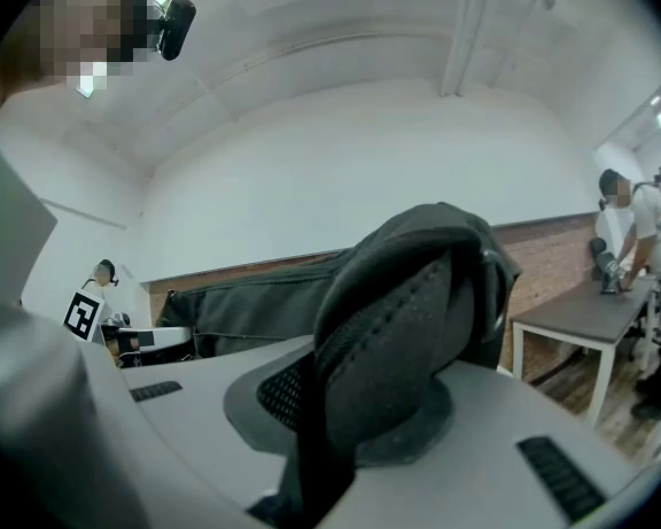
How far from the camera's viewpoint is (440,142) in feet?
3.057

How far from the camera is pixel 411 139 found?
0.978 metres

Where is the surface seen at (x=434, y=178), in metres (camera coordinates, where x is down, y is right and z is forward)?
(-0.555, 0.672, 0.934)

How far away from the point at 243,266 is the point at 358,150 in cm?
120.5

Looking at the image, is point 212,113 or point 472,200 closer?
point 472,200

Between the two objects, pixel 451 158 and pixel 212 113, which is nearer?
pixel 451 158

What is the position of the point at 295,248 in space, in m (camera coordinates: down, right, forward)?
(-0.102, -0.224, 1.092)

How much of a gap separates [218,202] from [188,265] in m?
0.608

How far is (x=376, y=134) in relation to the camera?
1.031 metres

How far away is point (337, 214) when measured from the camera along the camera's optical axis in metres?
1.049

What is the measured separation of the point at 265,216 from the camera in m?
1.153

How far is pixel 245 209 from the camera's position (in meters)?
1.197

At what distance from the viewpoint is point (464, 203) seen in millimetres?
884

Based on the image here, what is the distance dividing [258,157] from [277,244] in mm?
776

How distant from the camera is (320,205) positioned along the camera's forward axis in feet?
3.531

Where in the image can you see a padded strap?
[374,388]

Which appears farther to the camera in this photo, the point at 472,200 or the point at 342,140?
the point at 342,140

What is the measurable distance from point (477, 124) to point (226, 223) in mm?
2184
